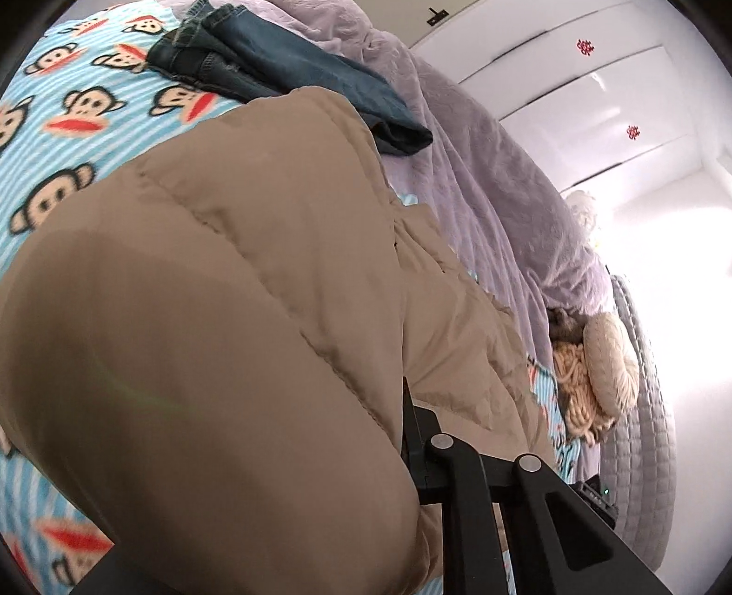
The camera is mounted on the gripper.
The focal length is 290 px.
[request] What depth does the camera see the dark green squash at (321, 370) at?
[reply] This photo doesn't show any dark green squash.
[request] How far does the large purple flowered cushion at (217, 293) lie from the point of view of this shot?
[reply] I can't see the large purple flowered cushion here.
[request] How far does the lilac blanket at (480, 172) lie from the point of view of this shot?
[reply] 670 millimeters
